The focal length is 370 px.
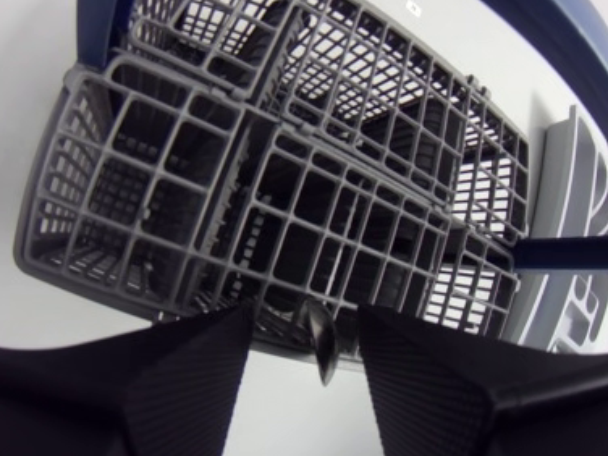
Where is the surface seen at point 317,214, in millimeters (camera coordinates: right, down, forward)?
(5, -5, 133)

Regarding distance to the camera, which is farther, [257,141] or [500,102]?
[500,102]

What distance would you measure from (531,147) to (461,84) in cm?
31.8

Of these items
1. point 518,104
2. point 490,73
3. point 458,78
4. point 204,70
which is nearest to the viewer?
point 204,70

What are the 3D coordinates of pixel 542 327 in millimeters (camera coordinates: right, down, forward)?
(297, 125, 376)

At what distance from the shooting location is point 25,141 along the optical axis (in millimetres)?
174

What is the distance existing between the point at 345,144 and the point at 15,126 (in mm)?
202

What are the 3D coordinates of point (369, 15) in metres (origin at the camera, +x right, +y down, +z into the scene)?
(0.029, -0.093, 0.140)

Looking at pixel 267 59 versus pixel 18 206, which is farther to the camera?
pixel 18 206

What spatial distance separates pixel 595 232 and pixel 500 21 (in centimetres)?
36.7

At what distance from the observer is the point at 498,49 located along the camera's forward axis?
0.380 m

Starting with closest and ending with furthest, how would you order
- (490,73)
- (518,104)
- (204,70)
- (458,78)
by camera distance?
(204,70), (458,78), (490,73), (518,104)

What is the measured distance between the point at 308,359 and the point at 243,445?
0.164m

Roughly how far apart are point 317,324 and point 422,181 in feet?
0.270

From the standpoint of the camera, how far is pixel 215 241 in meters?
0.118

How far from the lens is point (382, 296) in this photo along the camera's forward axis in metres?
0.146

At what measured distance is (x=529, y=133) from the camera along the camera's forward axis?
39.9 cm

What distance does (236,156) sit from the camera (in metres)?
0.116

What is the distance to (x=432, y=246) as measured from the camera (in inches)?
6.02

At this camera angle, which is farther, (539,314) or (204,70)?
(539,314)

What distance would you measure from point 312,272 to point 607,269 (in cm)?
13.3

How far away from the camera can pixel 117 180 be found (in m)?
0.199

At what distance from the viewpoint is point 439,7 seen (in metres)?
0.332
